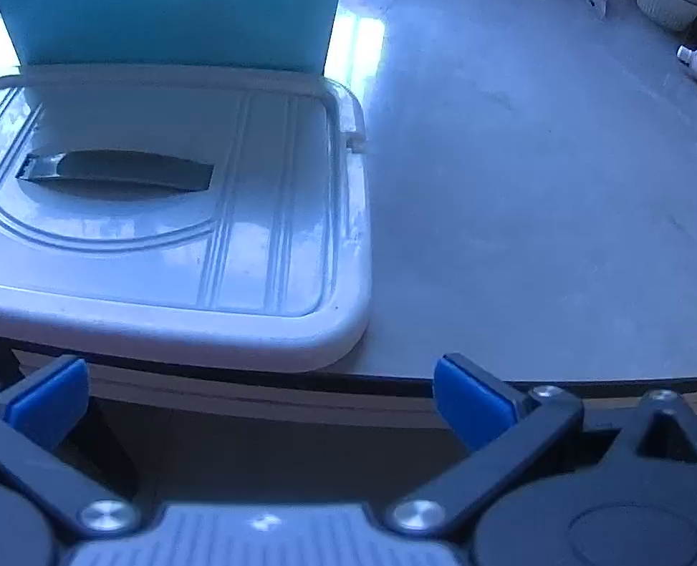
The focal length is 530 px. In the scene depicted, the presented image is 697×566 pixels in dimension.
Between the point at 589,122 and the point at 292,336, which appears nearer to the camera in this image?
the point at 292,336

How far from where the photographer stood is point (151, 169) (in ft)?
1.016

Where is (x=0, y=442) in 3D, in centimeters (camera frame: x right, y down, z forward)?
(-5.0, 2.5, 6.4)

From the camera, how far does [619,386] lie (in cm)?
28.5

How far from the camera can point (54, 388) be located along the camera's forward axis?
99mm

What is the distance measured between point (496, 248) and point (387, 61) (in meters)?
0.212

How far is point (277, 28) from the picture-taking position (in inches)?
13.78

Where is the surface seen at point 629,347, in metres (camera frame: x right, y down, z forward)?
(0.177, 0.043, 0.300)

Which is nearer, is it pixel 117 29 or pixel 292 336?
pixel 292 336

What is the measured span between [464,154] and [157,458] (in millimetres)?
824

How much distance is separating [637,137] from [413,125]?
228 mm

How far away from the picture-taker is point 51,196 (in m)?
0.292

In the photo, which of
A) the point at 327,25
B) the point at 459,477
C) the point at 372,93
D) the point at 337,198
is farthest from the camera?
the point at 372,93

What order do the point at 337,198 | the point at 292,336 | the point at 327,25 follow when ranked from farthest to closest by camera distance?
1. the point at 327,25
2. the point at 337,198
3. the point at 292,336

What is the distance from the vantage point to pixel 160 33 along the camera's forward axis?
343 mm

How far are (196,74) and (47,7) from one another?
5.13 inches

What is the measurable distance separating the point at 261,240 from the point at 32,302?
131 mm

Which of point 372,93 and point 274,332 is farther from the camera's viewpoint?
point 372,93

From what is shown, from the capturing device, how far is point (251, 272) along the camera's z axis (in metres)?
0.281

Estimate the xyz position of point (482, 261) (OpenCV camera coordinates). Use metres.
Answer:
(0.083, -0.012, 0.323)

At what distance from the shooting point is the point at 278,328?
0.847 ft

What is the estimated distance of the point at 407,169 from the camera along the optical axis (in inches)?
14.21

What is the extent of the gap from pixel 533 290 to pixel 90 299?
0.255 meters
